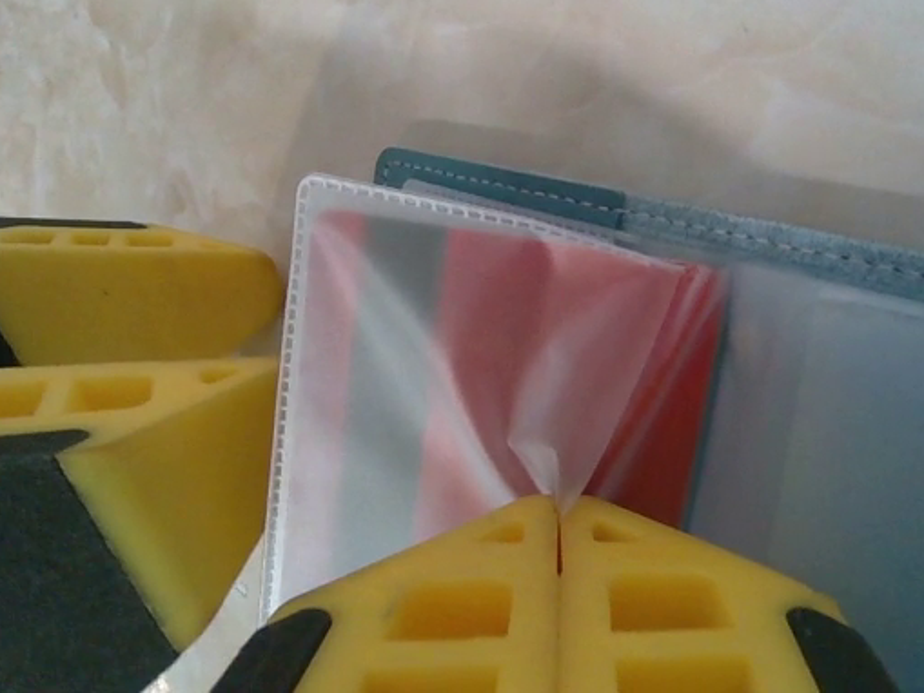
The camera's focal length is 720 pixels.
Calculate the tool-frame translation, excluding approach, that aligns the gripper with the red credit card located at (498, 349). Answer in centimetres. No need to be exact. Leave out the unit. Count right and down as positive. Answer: [-1, -2]
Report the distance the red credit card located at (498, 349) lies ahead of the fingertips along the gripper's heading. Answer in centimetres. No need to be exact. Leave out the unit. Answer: 1
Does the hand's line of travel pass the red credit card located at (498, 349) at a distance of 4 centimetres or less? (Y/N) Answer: Y
